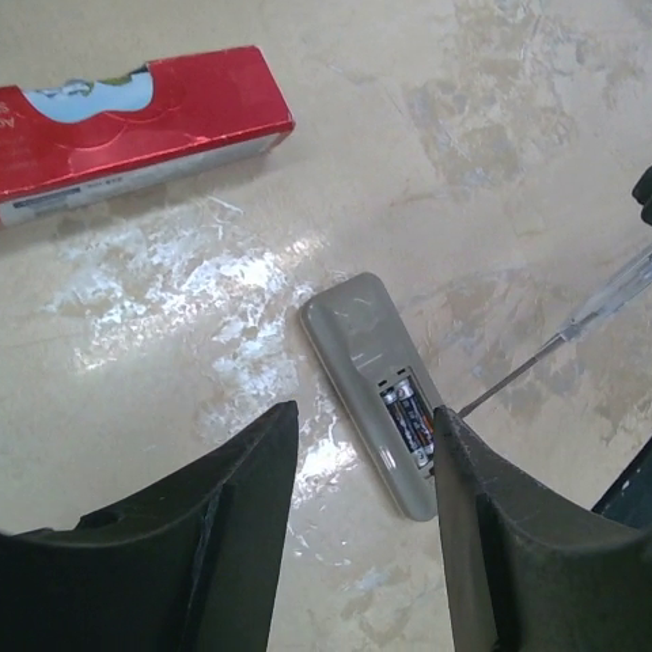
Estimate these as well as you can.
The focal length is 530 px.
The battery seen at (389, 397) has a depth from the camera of 273 mm.
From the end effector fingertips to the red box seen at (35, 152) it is 162 mm.
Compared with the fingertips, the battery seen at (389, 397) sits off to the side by 7 mm to the right.
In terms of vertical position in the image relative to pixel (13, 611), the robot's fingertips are further up.
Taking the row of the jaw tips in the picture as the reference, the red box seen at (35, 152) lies above it.
